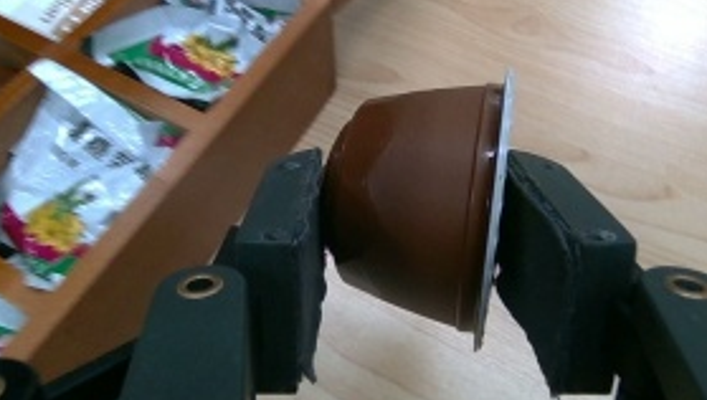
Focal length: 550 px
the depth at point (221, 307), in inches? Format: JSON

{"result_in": 2.6}

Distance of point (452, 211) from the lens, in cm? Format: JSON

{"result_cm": 8.6}

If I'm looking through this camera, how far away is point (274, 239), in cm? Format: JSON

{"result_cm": 7.6}

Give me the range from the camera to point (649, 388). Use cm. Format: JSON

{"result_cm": 6.8}

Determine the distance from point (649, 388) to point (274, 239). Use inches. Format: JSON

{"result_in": 2.0}

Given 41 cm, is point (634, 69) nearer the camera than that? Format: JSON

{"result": true}

